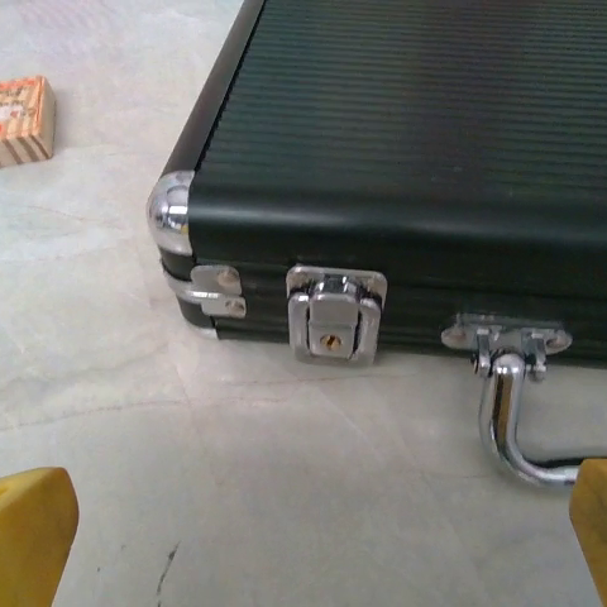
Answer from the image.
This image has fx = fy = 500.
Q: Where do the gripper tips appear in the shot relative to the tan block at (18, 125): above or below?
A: The gripper tips appear below the tan block at (18, 125) in the shot.
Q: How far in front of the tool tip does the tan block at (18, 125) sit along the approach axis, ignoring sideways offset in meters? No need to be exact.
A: Estimated 0.18 metres.
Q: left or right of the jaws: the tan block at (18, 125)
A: It's left for the tan block at (18, 125).
